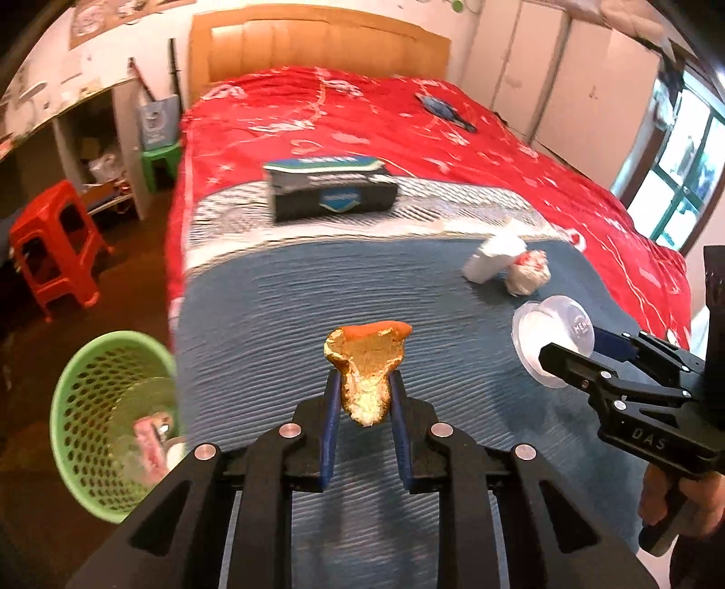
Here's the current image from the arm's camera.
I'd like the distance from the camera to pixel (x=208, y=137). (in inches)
Estimated at 21.6 inches.
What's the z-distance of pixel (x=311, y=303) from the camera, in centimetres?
24.3 centimetres or so.
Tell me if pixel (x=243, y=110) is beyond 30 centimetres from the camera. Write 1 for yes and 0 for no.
1
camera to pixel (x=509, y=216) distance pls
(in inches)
Depth: 17.6 inches.
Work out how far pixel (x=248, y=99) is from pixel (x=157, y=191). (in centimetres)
Just about 83.3 centimetres.
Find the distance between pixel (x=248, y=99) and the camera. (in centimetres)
83.2 centimetres, roughly.
